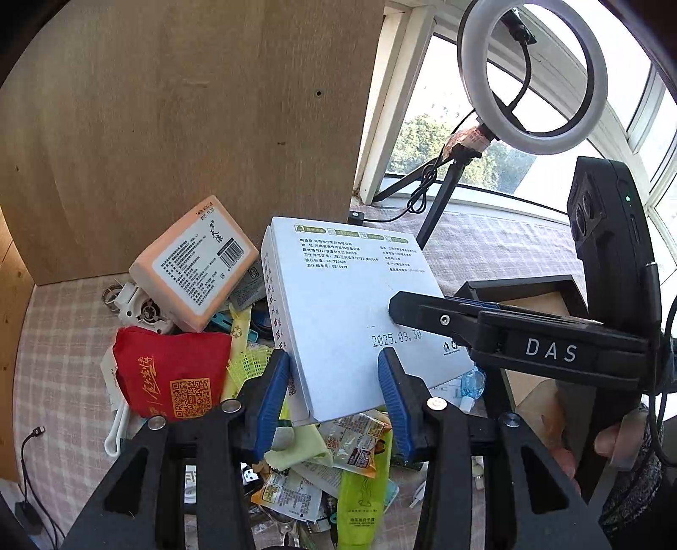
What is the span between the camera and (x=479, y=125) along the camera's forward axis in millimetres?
244

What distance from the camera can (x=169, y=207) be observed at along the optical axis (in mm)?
239

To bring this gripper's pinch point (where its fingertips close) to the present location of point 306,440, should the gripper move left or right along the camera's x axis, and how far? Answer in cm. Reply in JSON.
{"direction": "left", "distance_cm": 2.1}

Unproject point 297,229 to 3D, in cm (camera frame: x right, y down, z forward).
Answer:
(-2.2, -3.5, 15.3)

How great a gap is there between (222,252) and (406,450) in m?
0.227

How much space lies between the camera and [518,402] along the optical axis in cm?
26.7

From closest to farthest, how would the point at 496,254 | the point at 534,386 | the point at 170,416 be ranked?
the point at 170,416
the point at 534,386
the point at 496,254

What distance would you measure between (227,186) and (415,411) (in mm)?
263

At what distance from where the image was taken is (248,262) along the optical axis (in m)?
0.257

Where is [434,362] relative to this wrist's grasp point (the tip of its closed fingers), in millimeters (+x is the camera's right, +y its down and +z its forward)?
(60, 10, 12)

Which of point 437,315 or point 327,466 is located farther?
point 327,466

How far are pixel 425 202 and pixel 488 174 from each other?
0.942 ft

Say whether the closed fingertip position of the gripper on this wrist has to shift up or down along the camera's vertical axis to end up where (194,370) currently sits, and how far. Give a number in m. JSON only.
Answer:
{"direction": "down", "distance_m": 0.035}

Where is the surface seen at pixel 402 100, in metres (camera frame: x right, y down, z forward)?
(0.088, -0.241, 0.266)

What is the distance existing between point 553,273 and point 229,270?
2.124ft

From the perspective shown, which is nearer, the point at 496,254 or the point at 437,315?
the point at 437,315

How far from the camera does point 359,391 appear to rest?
0.113 metres

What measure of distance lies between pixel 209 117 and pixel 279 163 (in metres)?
0.090

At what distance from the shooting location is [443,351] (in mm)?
150

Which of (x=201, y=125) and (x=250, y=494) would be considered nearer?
(x=250, y=494)

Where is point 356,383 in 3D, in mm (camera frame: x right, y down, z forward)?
(10, 45, 114)

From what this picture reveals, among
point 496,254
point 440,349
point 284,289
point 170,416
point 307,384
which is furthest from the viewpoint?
point 496,254

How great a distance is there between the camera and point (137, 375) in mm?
163

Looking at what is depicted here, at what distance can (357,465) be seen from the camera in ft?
0.555

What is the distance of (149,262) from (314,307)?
0.149 meters

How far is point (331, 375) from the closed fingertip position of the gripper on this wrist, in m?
0.020

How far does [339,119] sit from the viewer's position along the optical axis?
0.220 m
